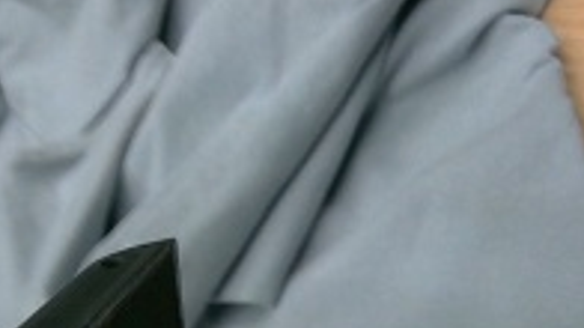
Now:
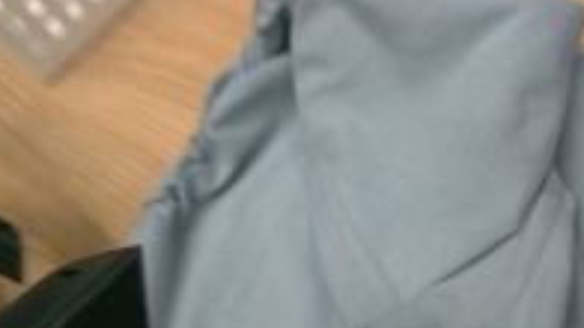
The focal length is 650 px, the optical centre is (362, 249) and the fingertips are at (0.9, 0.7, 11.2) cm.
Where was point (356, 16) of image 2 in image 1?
out of view
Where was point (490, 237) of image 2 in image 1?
[108, 93]
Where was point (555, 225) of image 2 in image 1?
[153, 70]
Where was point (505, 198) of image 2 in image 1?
[114, 66]
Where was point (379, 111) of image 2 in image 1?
[50, 58]
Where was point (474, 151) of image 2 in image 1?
[96, 47]
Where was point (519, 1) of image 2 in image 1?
out of view
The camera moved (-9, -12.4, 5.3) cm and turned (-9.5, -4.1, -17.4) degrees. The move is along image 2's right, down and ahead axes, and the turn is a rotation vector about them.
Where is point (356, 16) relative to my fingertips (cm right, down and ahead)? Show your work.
Same point in image 1: out of view, so can't triangulate
Depth ≈ 23.6 cm
Right of the camera = (x - centre x) × depth / focal length = (356 - 362) × 23.6 / 650 = -0.2 cm
Down from the camera = (y - centre y) × depth / focal length = (16 - 249) × 23.6 / 650 = -8.5 cm
From the fingertips = (right, down, depth) - fingertips = (-0.2, -8.5, 23.6) - (0.9, 0.7, 11.2) = (-1.1, -9.2, 12.4) cm
Between the fingers? no
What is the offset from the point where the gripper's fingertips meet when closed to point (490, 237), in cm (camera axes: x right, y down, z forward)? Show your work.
Same point in image 1: (108, 93)
Lens distortion: small
Corrected for the turn = (108, 93) rotated by (9.5, 4.1, 17.4) degrees = (222, -87)
Shift in y = -87 - 237 = -324 px
Pixels from centre = -87 - 249 = -336 px
Depth = (focal length × move down - pixels from centre × move ahead) / shift = (650 × (-12.4) - (-336) × 5.3) / (-324) = (-8060 - (-1780.8)) / (-324) = -6279.2 / (-324) = 19.4 cm
Right of the camera = (x - centre x) × depth / focal length = (490 - 362) × 19.4 / 650 = 3.8 cm
Down from the camera = (y - centre y) × depth / focal length = (237 - 249) × 19.4 / 650 = -0.4 cm
From the fingertips = (right, down, depth) - fingertips = (3.8, -0.4, 19.4) - (0.9, 0.7, 11.2) = (2.9, -1.1, 8.2) cm
Between the fingers? no
